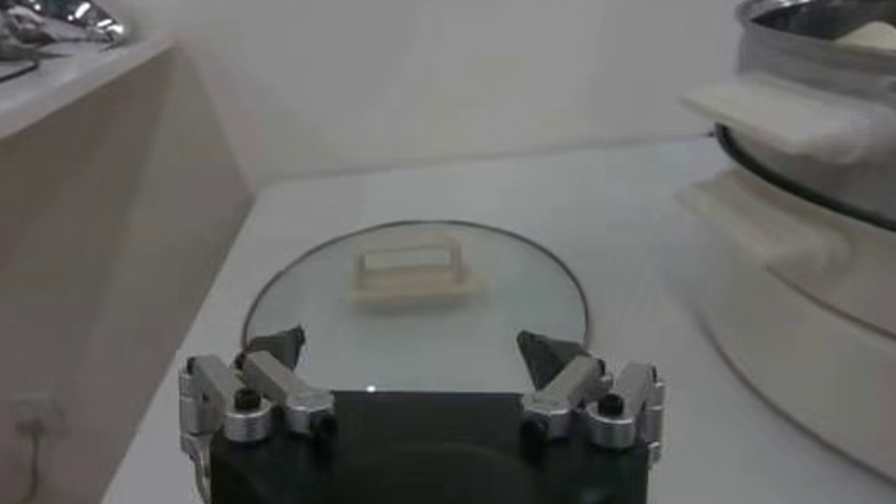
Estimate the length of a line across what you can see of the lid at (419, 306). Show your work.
Actual span ≈ 28.2 cm
Opposite edges: (253, 306), (585, 306)
Span in the image = 585 − 253 = 332 px
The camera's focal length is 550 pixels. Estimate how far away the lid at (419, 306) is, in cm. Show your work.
Distance = focal length × actual span ÷ span in the image = 550 × 28.2 ÷ 332 = 46.7 cm
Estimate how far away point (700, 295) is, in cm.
43.8
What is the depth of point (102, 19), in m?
0.574
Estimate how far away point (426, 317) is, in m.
0.453
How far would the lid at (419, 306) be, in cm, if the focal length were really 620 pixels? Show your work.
Distance = focal length × actual span ÷ span in the image = 620 × 28.2 ÷ 332 = 52.7 cm
